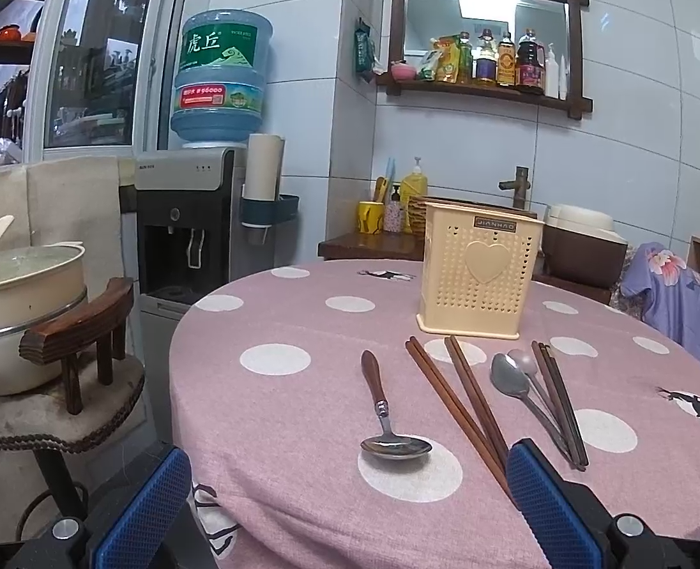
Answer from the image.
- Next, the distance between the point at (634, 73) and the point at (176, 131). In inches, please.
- Around 61 in.
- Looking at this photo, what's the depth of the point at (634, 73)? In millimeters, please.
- Around 1001 mm.
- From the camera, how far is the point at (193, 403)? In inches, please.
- Around 11 in.
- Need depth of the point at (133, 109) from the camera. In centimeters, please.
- Around 95 cm.
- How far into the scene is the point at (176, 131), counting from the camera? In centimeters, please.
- Around 93 cm.
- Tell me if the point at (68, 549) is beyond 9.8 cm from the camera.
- No.
